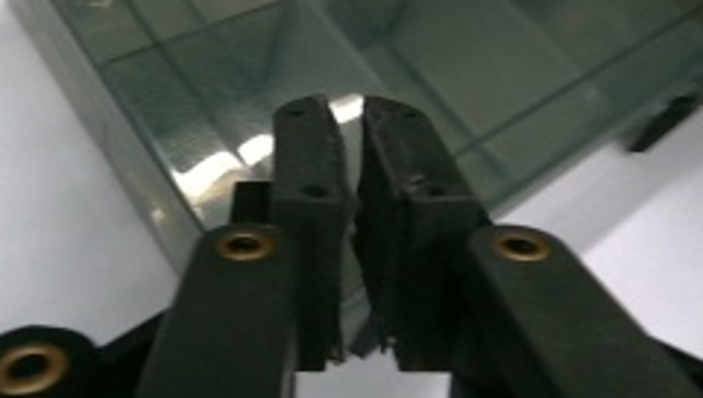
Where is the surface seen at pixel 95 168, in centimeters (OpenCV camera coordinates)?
(-6.4, -0.8, 15.2)

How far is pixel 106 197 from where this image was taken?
150 millimetres

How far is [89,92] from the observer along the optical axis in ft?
0.413

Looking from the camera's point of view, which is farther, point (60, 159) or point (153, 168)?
point (60, 159)

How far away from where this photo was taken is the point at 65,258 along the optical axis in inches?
5.51

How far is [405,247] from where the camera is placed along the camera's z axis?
0.264 feet

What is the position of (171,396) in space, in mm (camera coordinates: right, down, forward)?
(-15, 16, 52)

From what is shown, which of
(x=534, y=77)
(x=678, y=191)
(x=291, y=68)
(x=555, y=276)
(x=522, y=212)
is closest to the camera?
(x=555, y=276)

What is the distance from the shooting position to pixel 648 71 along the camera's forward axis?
16.9cm

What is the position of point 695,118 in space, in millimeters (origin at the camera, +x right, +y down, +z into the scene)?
(119, -28, 229)

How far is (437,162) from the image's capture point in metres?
0.088

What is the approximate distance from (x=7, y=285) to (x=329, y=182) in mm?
89

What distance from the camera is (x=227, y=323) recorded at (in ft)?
0.200

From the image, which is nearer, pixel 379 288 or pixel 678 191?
pixel 379 288

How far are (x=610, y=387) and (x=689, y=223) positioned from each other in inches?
6.69

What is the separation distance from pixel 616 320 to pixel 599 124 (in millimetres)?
102

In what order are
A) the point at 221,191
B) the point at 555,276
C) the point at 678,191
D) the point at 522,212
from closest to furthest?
1. the point at 555,276
2. the point at 221,191
3. the point at 522,212
4. the point at 678,191

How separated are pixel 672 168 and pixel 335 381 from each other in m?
0.136

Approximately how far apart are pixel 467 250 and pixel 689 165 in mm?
172

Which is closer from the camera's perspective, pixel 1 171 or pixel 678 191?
pixel 1 171

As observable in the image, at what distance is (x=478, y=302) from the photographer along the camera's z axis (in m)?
0.071

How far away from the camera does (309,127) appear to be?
3.95 inches
